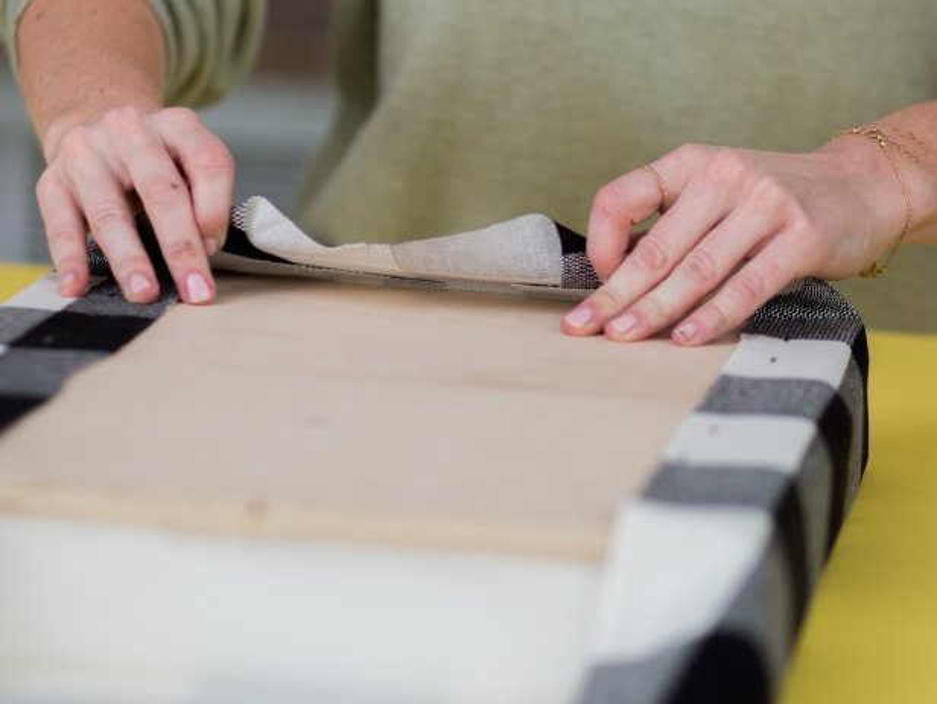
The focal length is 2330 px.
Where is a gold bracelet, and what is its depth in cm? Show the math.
Position in the image: (904, 190)
Edges: (878, 128), (884, 272)
Apparent size = sqrt((884 - 878)^2 + (272 - 128)^2) = 144 px
True size ≈ 5.8 cm
Depth = focal length * true size / apparent size = 2330 * 5.8 / 144 = 93.8 cm
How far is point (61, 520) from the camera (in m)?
0.641
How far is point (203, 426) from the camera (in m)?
0.681
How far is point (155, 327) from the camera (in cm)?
77.7
